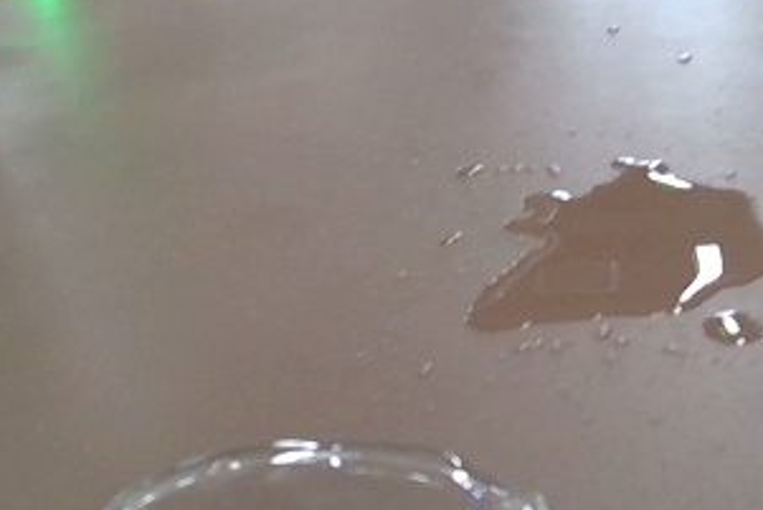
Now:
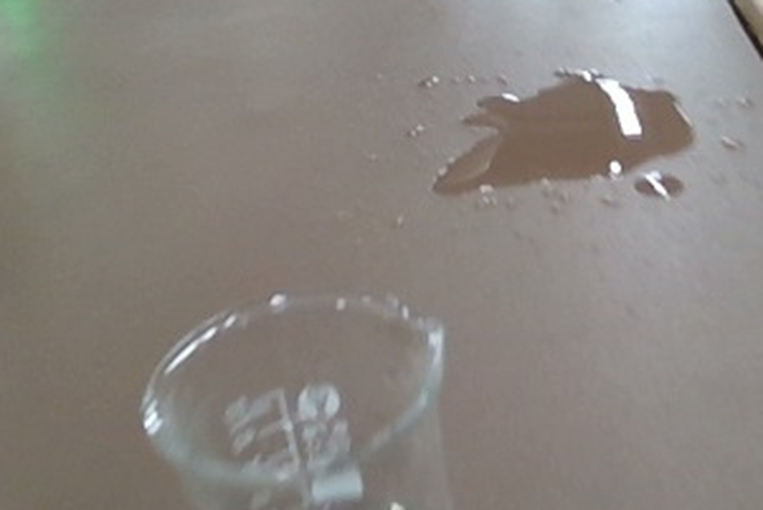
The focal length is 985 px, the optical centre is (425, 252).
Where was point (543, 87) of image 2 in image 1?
[599, 182]
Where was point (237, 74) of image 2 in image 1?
[262, 154]
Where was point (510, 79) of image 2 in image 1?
[562, 170]
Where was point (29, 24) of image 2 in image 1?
[55, 82]
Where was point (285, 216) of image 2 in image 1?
[297, 354]
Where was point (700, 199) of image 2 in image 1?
out of view
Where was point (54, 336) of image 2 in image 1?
out of view
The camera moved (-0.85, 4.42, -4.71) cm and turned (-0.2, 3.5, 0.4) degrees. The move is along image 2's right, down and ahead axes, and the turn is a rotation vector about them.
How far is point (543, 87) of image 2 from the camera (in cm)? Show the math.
Match in image 1: (599, 182)
Lens distortion: small
Corrected for the turn = (599, 182) rotated by (0.2, -3.5, -0.4) degrees = (537, 178)
Shift in y = 178 − 87 = 91 px
Pixels from centre = 178 − 252 = -74 px
Depth = (focal length × move down − pixels from centre × move ahead) / shift = (985 × 4.42 − (-74) × (-4.71)) / 91 = (4353.7 − 348.54) / 91 = 4005.16 / 91 = 44.0 cm
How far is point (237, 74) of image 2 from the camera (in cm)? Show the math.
Match in image 1: (262, 154)
Lens distortion: small
Corrected for the turn = (262, 154) rotated by (0.2, -3.5, -0.4) degrees = (199, 151)
Shift in y = 151 − 74 = 77 px
Pixels from centre = 151 − 252 = -101 px
Depth = (focal length × move down − pixels from centre × move ahead) / shift = (985 × 4.42 − (-101) × (-4.71)) / 77 = (4353.7 − 475.71) / 77 = 3877.99 / 77 = 50.4 cm
